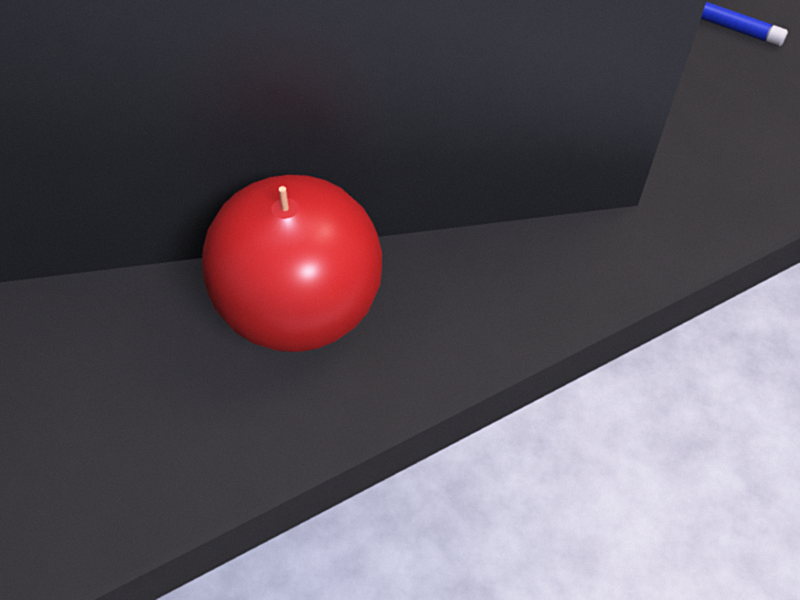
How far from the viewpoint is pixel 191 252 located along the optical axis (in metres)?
0.381

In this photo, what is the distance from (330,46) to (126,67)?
0.229ft

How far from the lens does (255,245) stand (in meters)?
0.312

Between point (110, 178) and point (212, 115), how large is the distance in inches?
1.99

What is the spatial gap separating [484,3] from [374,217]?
111 mm

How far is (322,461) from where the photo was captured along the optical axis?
329 mm

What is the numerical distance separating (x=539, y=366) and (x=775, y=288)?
3.372 ft

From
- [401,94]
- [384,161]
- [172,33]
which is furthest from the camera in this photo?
[384,161]

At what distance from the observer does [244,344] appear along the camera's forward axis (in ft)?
1.178

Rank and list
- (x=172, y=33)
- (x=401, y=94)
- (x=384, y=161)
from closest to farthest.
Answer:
(x=172, y=33)
(x=401, y=94)
(x=384, y=161)

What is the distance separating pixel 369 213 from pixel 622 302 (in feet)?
0.375

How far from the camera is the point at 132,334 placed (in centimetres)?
36.2

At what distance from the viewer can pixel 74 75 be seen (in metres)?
0.299

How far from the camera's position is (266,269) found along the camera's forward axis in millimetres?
310

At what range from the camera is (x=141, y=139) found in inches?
12.83

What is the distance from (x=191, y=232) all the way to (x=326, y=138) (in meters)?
0.075

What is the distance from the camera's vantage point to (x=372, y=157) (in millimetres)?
353

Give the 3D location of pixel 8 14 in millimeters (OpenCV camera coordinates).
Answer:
(-123, -90, 276)

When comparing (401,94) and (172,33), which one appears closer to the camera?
(172,33)

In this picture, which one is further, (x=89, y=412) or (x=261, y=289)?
(x=89, y=412)

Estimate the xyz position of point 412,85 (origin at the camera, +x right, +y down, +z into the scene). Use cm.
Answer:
(0.5, -7.9, 32.6)

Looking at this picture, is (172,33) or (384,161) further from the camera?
(384,161)

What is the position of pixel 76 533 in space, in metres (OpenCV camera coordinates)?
(-0.115, 0.083, 0.312)
